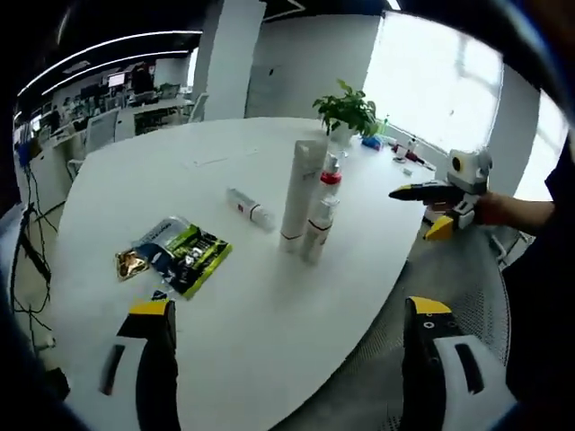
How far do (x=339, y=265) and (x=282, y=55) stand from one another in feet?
12.33

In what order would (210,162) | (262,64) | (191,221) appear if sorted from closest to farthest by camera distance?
(191,221)
(210,162)
(262,64)

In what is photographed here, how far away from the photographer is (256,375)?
0.526ft

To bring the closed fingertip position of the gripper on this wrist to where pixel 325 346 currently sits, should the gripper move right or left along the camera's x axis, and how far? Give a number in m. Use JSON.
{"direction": "right", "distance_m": 0.048}

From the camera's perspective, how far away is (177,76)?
3580 mm

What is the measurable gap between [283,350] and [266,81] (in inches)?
156.08

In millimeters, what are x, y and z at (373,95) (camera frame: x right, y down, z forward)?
(1095, -1586, 1986)

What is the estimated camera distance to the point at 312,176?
247 mm

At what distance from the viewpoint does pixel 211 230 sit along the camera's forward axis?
0.33 metres

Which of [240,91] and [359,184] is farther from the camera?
[240,91]

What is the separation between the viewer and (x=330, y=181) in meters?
0.29

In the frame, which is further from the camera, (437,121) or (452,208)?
(437,121)

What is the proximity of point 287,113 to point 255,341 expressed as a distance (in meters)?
3.41

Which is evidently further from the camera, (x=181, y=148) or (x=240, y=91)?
(x=240, y=91)

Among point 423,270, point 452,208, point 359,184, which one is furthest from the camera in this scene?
point 423,270

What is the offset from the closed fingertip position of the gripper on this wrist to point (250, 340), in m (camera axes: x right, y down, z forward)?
(-0.048, 0.107, 0.071)

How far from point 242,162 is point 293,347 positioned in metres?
0.53

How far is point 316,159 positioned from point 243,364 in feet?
0.90

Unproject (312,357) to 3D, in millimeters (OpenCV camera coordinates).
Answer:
(27, 180, 188)

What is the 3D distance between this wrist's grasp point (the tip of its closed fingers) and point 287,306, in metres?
0.14

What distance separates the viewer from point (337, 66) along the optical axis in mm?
2098

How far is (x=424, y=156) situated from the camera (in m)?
1.80

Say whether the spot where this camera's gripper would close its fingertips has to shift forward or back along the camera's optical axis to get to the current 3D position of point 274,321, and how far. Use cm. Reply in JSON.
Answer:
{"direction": "forward", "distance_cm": 9.8}

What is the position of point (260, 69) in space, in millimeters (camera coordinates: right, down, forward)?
(-624, -2934, 2971)

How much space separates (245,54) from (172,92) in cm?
157.8

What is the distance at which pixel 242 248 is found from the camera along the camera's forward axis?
1.022ft

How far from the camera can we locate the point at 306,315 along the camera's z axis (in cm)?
23.6
